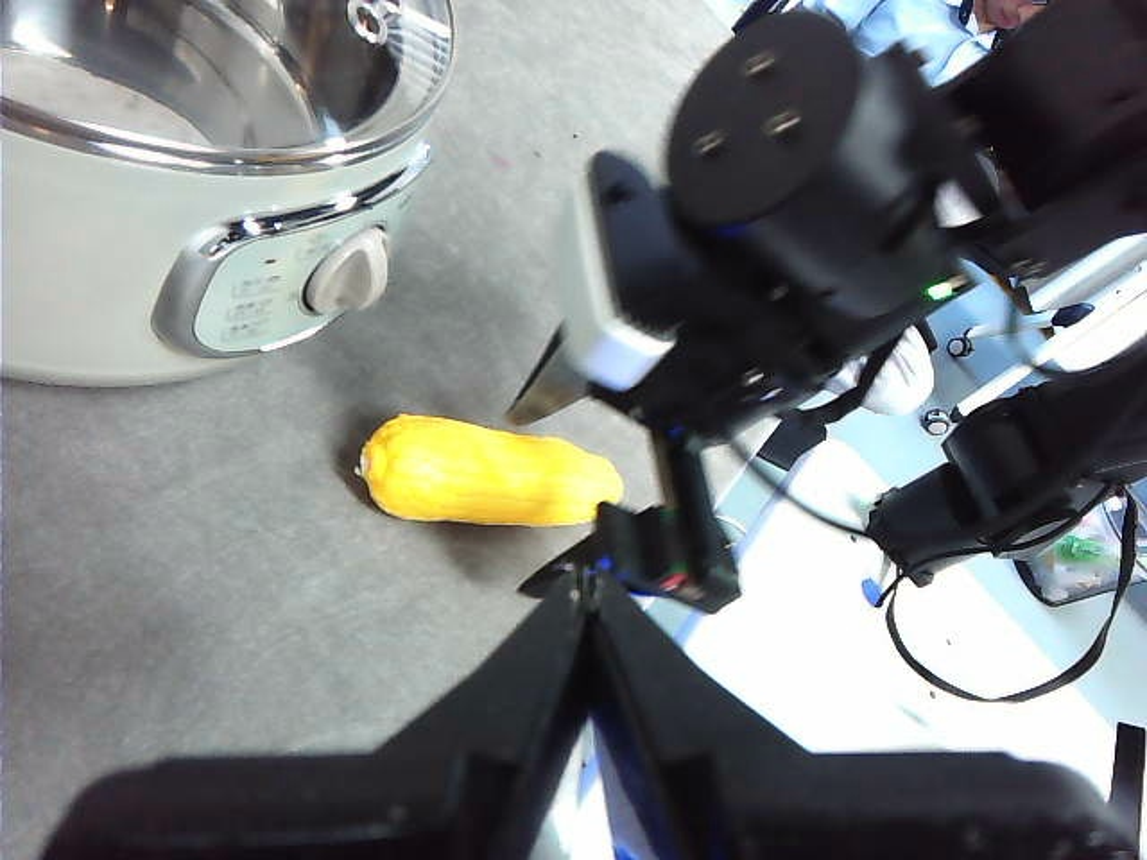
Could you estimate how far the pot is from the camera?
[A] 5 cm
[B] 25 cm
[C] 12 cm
[B]
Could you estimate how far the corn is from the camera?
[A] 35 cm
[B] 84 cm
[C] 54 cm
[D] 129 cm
[A]
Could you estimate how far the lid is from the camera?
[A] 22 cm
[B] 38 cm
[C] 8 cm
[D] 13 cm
[B]
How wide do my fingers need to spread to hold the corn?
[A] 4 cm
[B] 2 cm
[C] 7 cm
[A]
